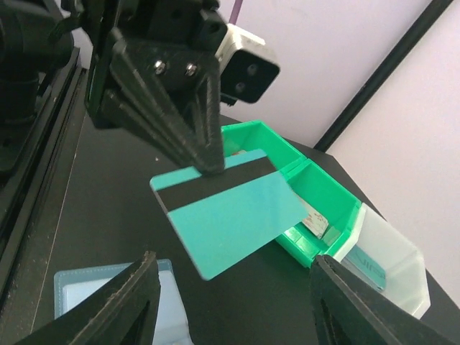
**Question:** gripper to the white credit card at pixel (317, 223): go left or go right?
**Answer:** Right

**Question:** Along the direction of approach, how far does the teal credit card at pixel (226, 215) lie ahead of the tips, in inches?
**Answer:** 1.8 in

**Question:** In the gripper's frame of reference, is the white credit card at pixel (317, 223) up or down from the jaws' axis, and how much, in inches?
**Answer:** 8.7 in down

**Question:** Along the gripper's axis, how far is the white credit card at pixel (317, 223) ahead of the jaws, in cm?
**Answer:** 33.6 cm

